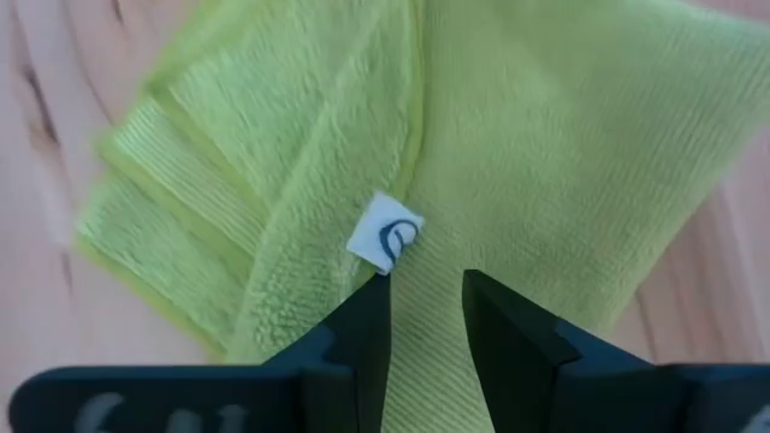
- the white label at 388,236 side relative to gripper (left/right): left
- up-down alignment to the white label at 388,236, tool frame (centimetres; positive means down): -1
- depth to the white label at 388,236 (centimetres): 12
